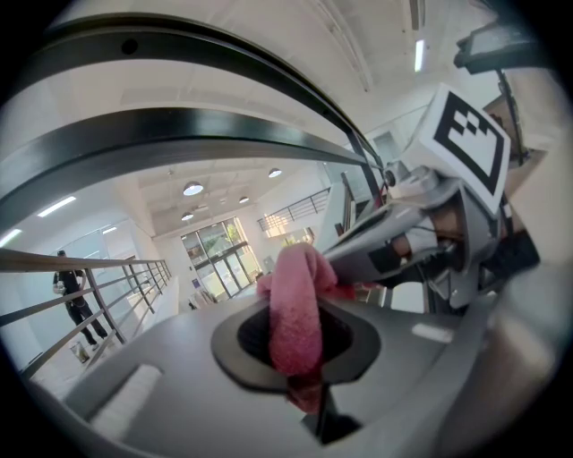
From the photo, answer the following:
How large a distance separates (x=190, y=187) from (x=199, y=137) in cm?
350.1

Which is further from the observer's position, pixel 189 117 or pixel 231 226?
pixel 231 226

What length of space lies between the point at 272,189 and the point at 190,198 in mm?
3921

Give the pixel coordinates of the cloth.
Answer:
[295,305]

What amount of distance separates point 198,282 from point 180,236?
2343 mm

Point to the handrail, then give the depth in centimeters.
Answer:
[179, 134], 6.0 centimeters

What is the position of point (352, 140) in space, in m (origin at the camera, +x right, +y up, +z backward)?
(0.294, 0.385, -0.532)

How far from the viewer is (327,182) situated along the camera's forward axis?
5228mm

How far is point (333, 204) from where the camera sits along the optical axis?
3.606 meters

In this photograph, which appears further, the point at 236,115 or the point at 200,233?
the point at 200,233

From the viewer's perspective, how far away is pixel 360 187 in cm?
473.4

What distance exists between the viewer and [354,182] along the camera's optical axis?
480.6cm

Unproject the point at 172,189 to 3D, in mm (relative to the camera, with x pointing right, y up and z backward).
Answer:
(-3970, 1191, -3696)

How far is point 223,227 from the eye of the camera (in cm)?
699.5

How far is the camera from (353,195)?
477.2cm

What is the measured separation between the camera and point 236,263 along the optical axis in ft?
23.466

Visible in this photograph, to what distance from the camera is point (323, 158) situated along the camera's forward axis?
0.832 ft

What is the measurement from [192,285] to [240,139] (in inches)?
290.33

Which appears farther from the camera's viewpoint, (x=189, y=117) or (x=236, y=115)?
(x=236, y=115)
